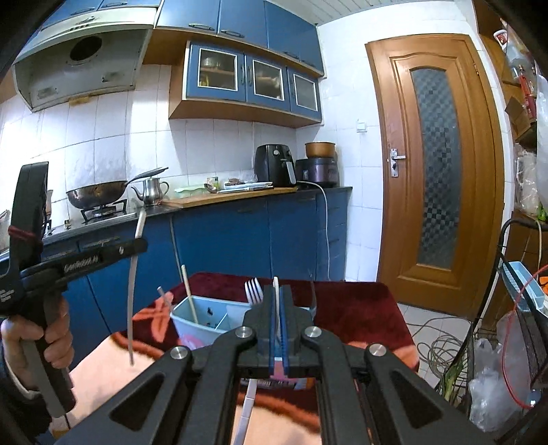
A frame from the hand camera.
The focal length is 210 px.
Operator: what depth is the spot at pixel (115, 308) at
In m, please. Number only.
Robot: 0.601
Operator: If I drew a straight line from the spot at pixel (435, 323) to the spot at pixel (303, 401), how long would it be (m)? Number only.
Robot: 1.298
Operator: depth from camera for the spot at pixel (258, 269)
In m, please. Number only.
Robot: 1.043
